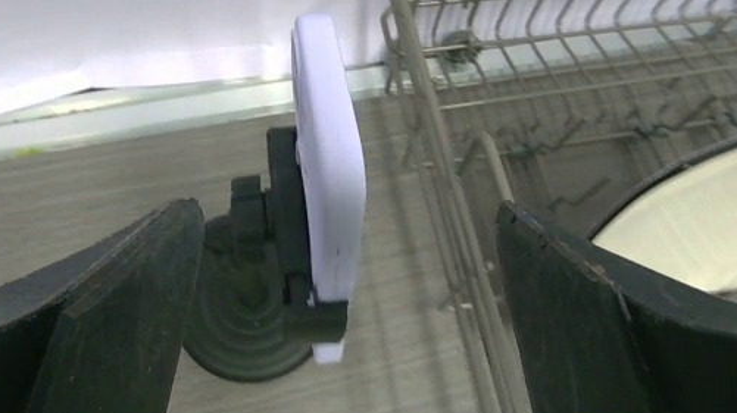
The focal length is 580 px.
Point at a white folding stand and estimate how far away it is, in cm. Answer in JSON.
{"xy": [325, 122], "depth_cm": 15.6}
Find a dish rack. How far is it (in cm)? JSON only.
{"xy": [581, 41], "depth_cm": 51.3}
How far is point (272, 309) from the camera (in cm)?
38.8
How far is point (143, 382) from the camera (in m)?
0.10
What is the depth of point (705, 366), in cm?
6.1
